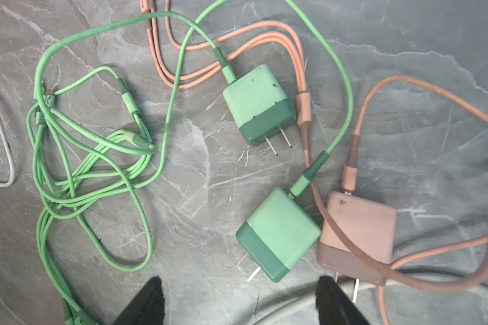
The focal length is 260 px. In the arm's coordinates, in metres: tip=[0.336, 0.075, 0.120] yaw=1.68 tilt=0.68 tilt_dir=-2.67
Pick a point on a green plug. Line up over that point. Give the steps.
Green plug: pixel (278, 234)
Going straight down, the gripper lands at: (271, 242)
Error right in the picture ≈ 0.006 m
Error up in the picture ≈ 0.004 m
Picture right, in the arm's axes = (cos(yaw), sin(yaw)) = (cos(1.68), sin(1.68)) = (-0.109, 0.994)
Picture up, in the arm's axes = (-sin(yaw), cos(yaw)) = (-0.994, -0.109)
Move = error right · picture right + error up · picture up = 0.006 · (-0.109, 0.994) + 0.004 · (-0.994, -0.109) = (-0.005, 0.006) m
New position = tip + move = (0.336, 0.075) + (-0.005, 0.006) = (0.331, 0.081) m
Distance to move = √((-0.005)² + 0.006²) = 0.008 m
Lined up already (within 0.02 m)? 0.008 < 0.02, so yes
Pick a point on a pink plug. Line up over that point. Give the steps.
Pink plug: pixel (358, 234)
Going straight down, the gripper lands at: (271, 242)
Error right in the picture ≈ 0.055 m
Error up in the picture ≈ 0.006 m
Picture right, in the arm's axes = (cos(yaw), sin(yaw)) = (cos(1.68), sin(1.68)) = (-0.109, 0.994)
Picture up, in the arm's axes = (-sin(yaw), cos(yaw)) = (-0.994, -0.109)
Move = error right · picture right + error up · picture up = 0.055 · (-0.109, 0.994) + 0.006 · (-0.994, -0.109) = (-0.012, 0.054) m
New position = tip + move = (0.336, 0.075) + (-0.012, 0.054) = (0.324, 0.129) m
Distance to move = √((-0.012)² + 0.054²) = 0.055 m
Lined up already (within 0.02 m)? 0.055 ≥ 0.02, so no
